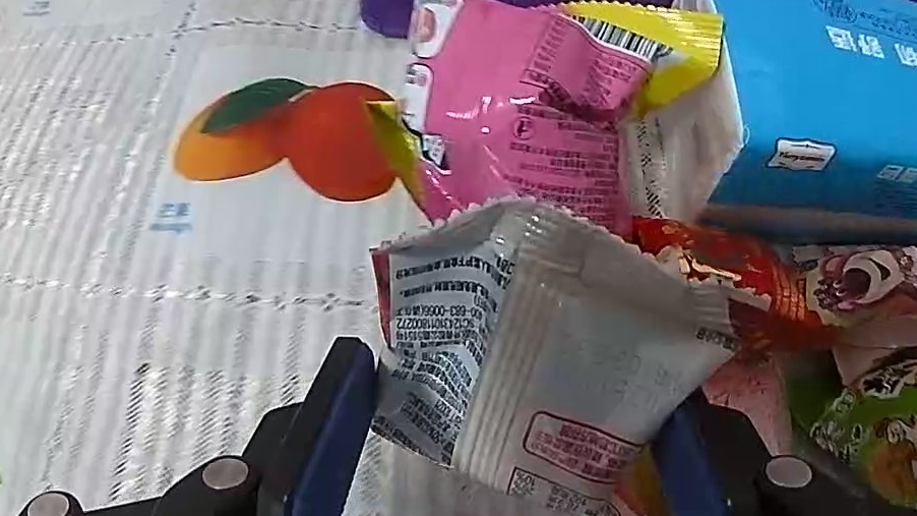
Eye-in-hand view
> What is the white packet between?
The two gripper fingers
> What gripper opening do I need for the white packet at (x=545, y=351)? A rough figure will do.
2 inches.
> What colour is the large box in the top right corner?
The box in the top right corner is blue.
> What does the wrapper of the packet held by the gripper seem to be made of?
Thin plastic film
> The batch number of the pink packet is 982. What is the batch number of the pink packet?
982
